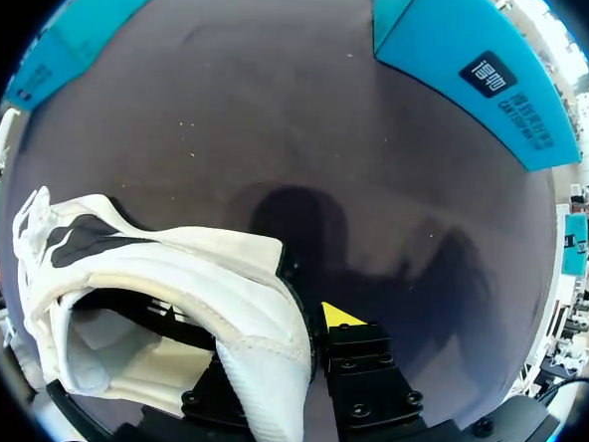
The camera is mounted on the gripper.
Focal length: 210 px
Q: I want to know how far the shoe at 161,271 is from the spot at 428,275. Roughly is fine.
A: 19 cm
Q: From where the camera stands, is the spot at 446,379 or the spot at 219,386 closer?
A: the spot at 219,386
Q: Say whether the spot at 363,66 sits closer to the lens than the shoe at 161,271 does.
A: no
